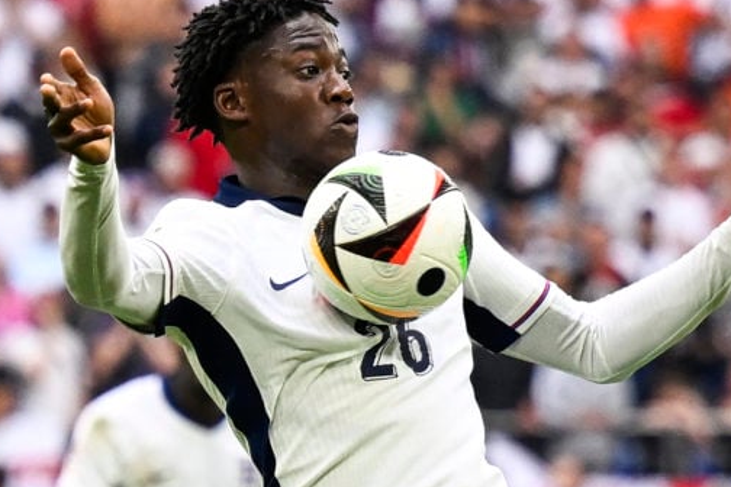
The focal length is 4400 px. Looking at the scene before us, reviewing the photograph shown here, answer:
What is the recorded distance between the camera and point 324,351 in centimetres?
1032

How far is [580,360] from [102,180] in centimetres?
197

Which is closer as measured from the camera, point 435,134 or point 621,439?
point 621,439

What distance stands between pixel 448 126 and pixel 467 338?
62.4ft

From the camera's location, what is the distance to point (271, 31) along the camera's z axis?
11.0m

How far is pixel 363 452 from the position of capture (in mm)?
10212

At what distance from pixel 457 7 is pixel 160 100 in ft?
13.2

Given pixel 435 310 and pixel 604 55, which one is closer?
pixel 435 310

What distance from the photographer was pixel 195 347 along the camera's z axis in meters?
10.6

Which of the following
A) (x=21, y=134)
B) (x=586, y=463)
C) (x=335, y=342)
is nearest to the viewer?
(x=335, y=342)

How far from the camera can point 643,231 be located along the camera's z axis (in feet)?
90.6

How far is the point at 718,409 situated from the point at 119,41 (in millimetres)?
6586

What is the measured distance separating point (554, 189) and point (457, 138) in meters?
0.98

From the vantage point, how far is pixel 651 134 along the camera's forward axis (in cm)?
3000

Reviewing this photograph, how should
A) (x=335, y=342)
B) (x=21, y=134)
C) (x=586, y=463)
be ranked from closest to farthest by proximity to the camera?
(x=335, y=342)
(x=586, y=463)
(x=21, y=134)

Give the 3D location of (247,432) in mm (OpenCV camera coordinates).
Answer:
(-285, 457, 10629)

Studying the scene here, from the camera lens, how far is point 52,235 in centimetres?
2718

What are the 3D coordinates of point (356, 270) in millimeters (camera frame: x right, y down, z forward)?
(-21, 61, 9946)

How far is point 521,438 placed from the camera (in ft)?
77.2

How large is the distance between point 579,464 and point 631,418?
2.18 feet

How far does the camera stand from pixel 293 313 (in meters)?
10.4

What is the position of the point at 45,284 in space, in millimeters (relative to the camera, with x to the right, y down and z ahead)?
(-1912, 247, 26349)

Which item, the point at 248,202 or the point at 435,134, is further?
the point at 435,134
